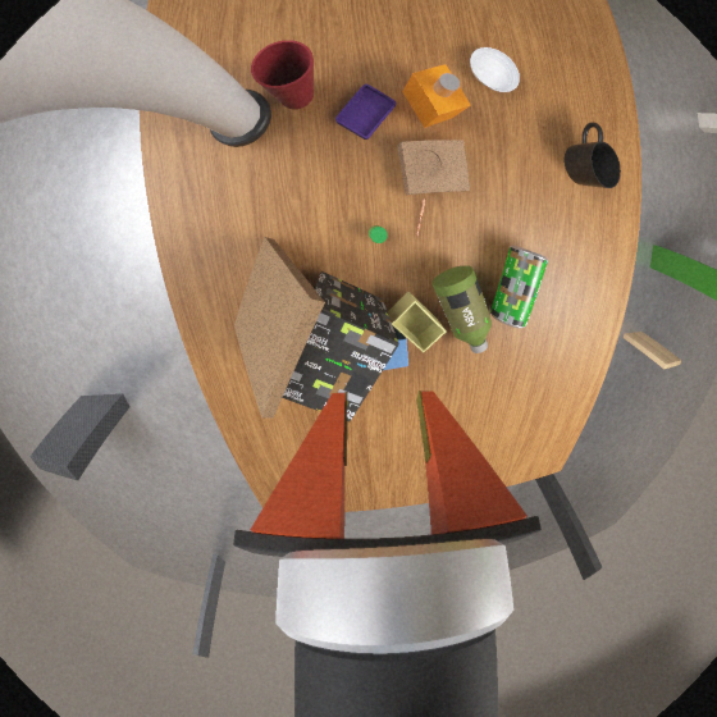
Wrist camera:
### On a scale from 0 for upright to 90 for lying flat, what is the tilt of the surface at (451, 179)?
90 degrees

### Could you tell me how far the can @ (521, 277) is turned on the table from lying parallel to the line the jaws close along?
80 degrees

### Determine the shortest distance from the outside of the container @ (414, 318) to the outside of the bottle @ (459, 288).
0.01 meters

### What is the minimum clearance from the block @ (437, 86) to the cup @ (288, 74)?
0.12 meters

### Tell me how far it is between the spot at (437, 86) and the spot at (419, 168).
0.12 meters

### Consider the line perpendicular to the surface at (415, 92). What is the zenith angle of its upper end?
90 degrees

